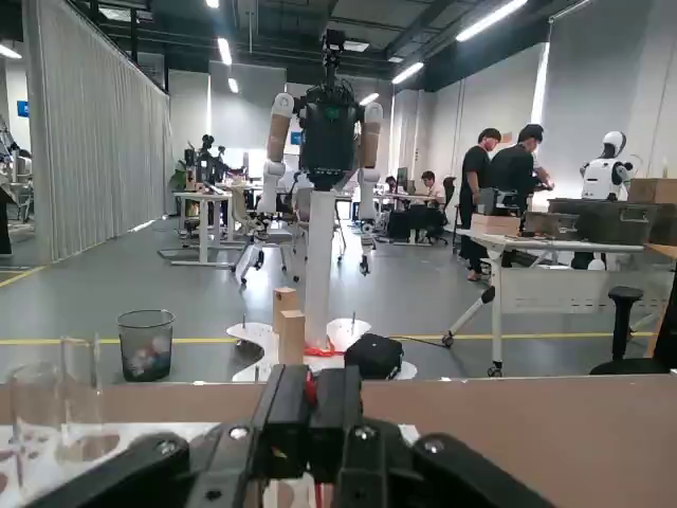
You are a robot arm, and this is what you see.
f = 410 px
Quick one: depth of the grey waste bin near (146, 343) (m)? 1.89
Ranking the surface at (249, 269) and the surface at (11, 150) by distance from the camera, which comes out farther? surface at (11, 150)
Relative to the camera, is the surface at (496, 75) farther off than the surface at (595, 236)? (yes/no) Yes.
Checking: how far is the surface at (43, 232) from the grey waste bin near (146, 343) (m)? 2.77
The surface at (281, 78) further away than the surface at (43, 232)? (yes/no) Yes.
